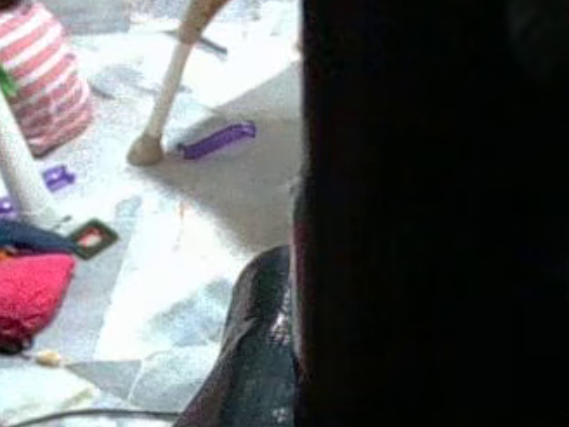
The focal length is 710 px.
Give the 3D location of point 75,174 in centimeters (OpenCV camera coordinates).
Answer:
(-37.2, -6.7, 130.9)

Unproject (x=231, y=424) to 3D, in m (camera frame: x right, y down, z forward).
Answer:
(-0.005, 0.018, 0.060)

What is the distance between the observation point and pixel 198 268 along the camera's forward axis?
111.1 cm

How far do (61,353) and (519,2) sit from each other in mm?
1044

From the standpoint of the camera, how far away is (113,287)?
1.098 meters

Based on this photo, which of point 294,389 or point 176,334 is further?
point 176,334

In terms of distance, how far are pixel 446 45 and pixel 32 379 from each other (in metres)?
1.032

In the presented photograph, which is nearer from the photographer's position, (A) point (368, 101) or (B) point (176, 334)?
(A) point (368, 101)

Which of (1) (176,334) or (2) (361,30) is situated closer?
(2) (361,30)

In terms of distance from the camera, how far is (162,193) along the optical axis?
4.095 ft

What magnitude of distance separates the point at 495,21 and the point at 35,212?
1.192 metres

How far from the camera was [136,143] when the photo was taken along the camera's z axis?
51.42 inches

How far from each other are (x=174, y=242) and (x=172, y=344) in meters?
0.206

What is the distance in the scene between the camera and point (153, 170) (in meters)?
1.295

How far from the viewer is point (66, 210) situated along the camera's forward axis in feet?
4.063

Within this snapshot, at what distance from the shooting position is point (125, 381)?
96.9 cm

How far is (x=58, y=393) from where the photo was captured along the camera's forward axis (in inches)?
38.00

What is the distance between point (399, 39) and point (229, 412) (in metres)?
0.034

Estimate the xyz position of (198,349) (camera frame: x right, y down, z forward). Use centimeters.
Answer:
(-12.0, 19.3, 99.6)

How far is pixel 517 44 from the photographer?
4.8 cm
